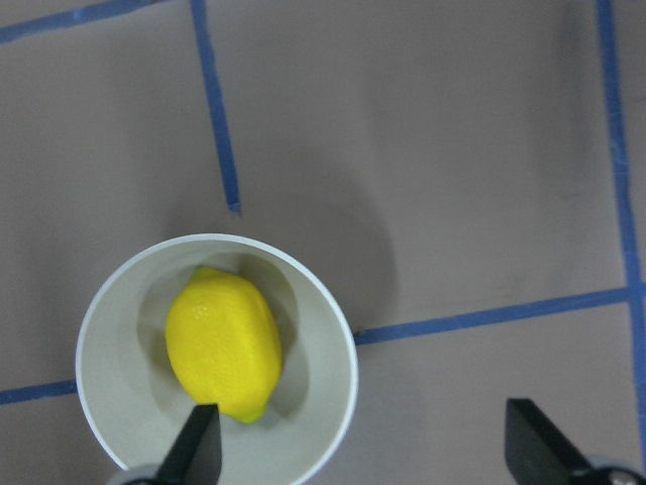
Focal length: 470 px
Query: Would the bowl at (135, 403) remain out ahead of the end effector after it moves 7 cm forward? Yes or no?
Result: Yes
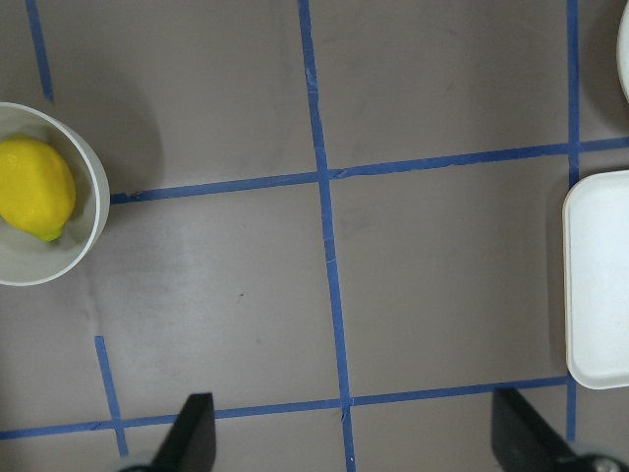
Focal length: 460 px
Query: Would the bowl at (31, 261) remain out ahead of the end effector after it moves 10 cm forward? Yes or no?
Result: Yes
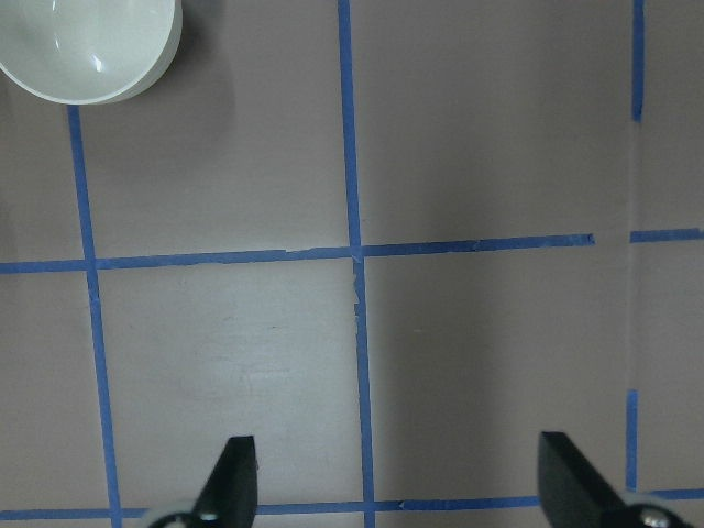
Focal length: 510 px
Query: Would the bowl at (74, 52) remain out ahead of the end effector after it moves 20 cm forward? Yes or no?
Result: Yes
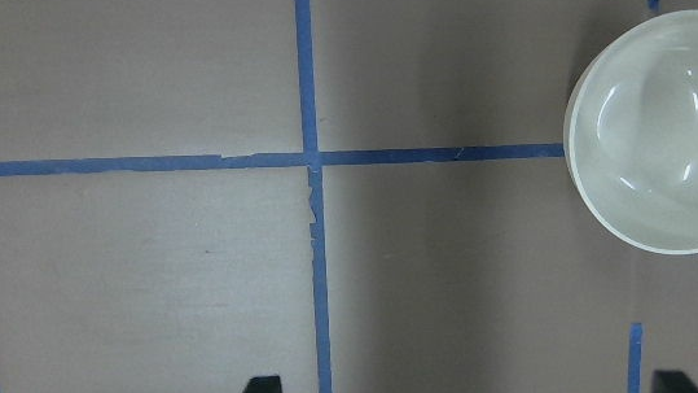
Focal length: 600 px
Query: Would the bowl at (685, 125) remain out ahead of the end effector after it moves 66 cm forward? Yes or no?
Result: No
